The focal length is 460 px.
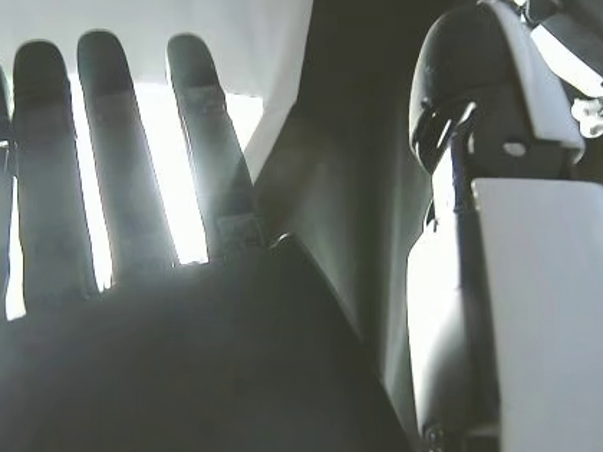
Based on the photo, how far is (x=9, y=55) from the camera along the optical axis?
0.404 metres

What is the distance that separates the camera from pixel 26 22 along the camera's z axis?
1.337ft

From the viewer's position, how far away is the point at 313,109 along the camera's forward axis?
835 millimetres

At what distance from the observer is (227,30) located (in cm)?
61.4

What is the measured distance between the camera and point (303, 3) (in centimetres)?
72.4

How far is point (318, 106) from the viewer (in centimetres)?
83.6

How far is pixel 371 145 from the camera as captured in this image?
95.2 centimetres

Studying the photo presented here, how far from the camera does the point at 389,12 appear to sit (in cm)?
92.6

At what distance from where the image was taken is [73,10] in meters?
0.441
